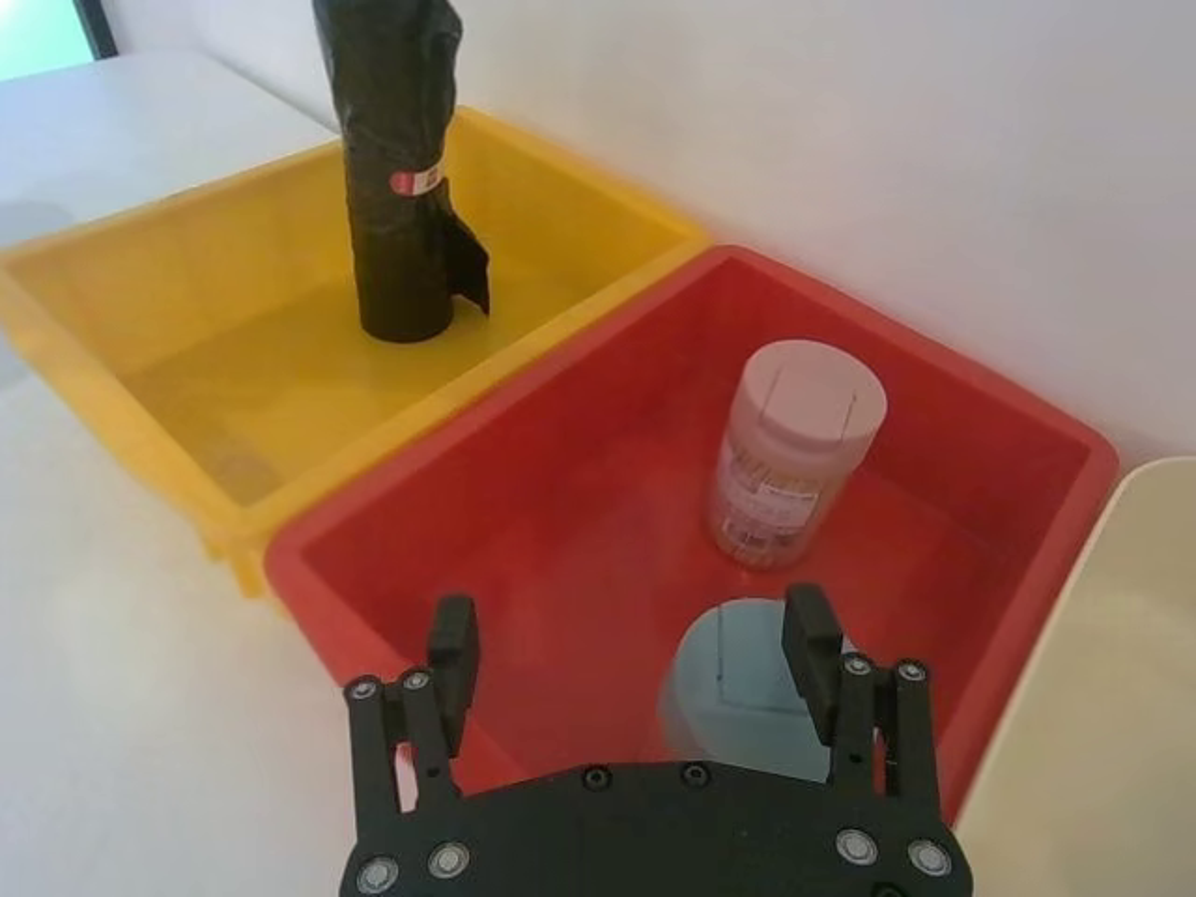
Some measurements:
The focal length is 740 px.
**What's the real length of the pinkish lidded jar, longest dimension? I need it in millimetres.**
89 mm, roughly.

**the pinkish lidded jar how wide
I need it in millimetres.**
Probably around 45 mm.

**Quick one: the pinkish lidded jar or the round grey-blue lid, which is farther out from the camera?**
The pinkish lidded jar is further away.

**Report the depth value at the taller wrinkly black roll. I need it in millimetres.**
294 mm.

